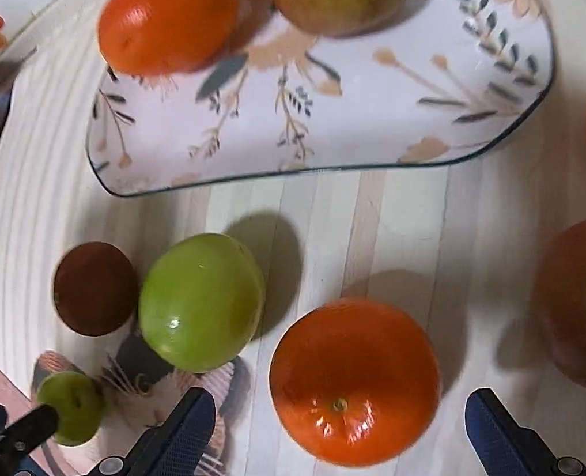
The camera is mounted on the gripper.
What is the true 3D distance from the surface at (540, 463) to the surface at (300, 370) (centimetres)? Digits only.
8.0
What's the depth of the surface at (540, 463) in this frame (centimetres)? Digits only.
5.6
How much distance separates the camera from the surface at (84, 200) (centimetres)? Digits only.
25.2
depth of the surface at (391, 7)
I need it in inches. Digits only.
5.6
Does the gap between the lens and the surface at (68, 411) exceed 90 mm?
Yes.
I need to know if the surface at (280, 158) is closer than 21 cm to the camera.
Yes.
